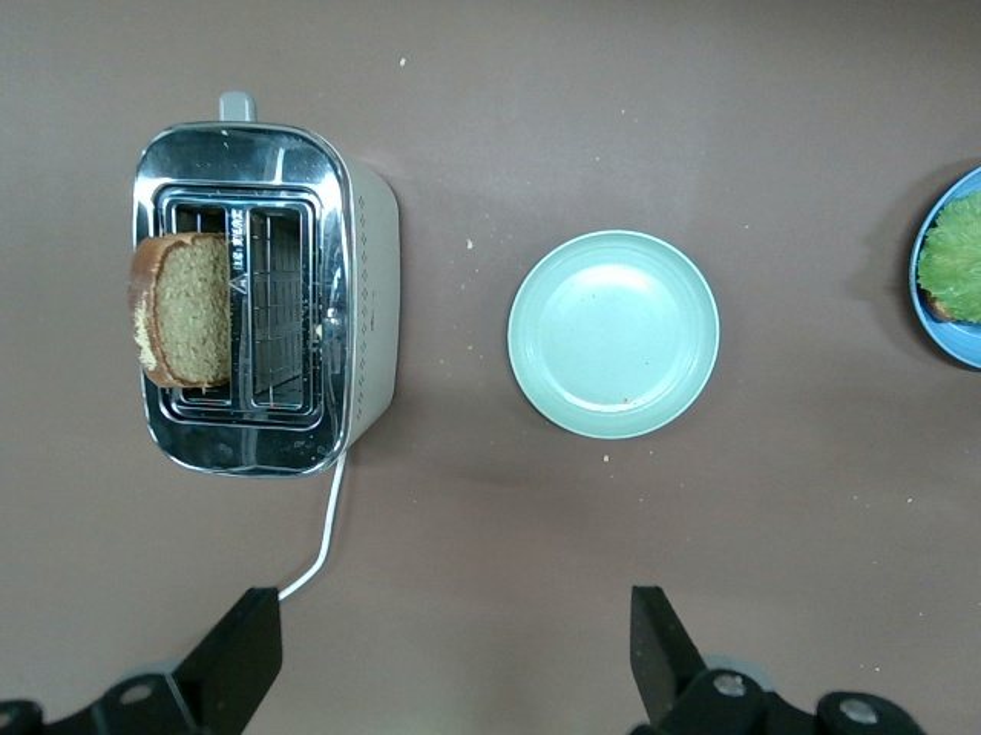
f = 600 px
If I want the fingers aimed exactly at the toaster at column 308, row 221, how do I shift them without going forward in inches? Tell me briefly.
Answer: The offset is 4.5 in to the left and 5.6 in up.
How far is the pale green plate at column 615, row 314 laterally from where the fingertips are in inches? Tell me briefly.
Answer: Should be 4.9 in to the right.
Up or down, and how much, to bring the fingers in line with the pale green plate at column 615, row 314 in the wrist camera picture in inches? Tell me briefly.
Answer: Should be 3.3 in up.
